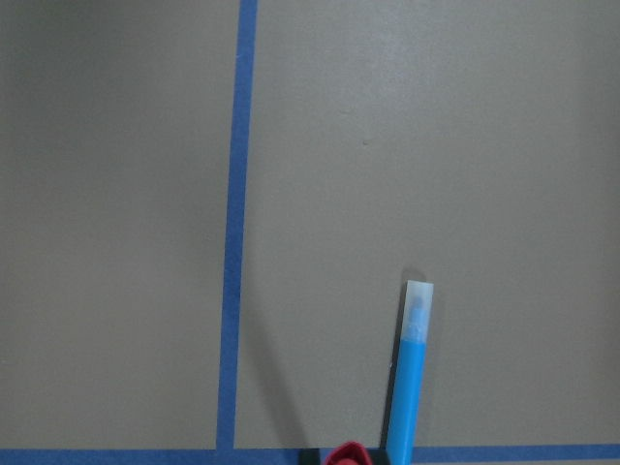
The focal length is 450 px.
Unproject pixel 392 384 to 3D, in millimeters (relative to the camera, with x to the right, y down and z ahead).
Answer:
(50, 90, 271)

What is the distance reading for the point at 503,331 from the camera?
28.2 centimetres

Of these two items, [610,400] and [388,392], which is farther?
[610,400]

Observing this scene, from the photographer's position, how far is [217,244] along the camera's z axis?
0.26 meters

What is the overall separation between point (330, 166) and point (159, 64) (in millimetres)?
113

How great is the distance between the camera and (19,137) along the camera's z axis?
0.795 ft

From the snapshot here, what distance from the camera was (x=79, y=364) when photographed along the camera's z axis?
0.805 feet

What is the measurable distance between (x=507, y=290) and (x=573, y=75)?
0.482 feet

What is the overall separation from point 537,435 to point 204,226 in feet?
0.80

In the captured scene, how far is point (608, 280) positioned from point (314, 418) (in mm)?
210

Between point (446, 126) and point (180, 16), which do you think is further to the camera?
point (446, 126)

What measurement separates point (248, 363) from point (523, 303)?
175 mm

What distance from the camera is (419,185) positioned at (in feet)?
0.90

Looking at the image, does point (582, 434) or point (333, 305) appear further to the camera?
point (582, 434)

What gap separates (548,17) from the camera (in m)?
0.29

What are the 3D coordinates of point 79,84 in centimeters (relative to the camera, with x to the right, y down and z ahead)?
(-12.7, -8.2, 24.7)

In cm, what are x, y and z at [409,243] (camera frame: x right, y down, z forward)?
(6.0, 0.6, 27.4)

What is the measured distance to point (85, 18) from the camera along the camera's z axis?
0.25 metres

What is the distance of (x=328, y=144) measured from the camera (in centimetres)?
26.7

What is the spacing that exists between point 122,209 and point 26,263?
5.7 cm

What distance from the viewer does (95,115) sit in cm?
24.8
